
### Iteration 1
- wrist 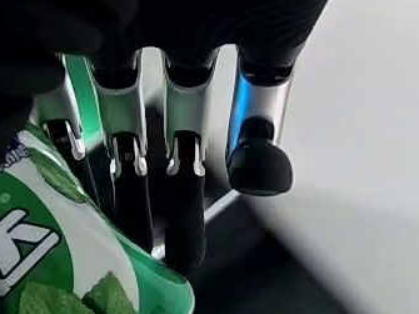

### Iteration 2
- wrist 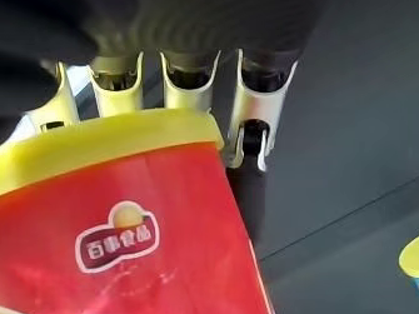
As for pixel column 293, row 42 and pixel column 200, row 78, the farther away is pixel column 200, row 78.
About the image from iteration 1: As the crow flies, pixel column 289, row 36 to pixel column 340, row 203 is 837 millimetres.
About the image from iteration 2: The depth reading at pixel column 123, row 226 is 100 millimetres.
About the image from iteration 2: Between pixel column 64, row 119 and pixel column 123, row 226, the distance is 47 millimetres.
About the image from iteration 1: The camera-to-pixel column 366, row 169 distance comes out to 867 millimetres.
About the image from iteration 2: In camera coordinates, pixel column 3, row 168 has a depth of 96 millimetres.
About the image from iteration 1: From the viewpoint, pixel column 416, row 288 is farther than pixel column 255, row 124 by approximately 695 millimetres.
